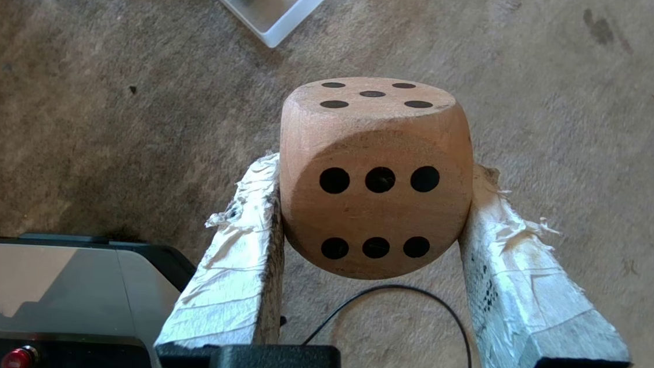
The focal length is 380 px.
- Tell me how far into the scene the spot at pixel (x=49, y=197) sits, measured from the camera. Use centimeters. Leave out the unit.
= 67.2
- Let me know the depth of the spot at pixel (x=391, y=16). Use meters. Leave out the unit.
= 0.678
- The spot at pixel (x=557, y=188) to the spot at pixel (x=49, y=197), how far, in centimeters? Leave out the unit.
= 90.1
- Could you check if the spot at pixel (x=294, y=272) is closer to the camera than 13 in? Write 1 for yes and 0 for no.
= 0
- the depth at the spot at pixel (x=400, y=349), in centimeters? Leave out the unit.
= 63.5
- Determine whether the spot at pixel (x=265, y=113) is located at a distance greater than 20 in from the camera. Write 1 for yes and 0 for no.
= 1
